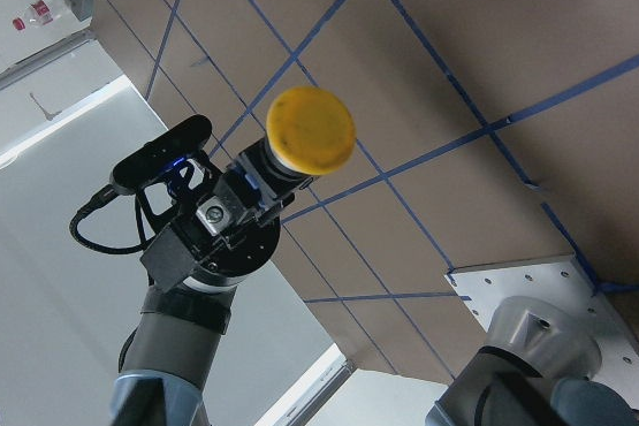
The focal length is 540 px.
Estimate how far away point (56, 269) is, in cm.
224.3
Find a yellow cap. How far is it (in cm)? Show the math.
Pixel: (310, 124)
Endpoints: (267, 131), (355, 131)
Size in the image = 355 - 267 = 88 px
Actual size: about 3.7 cm
Depth = focal length * actual size / size in the image = 540 * 3.7 / 88 = 22.7 cm
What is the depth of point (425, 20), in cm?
61.5
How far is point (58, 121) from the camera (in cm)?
237.9
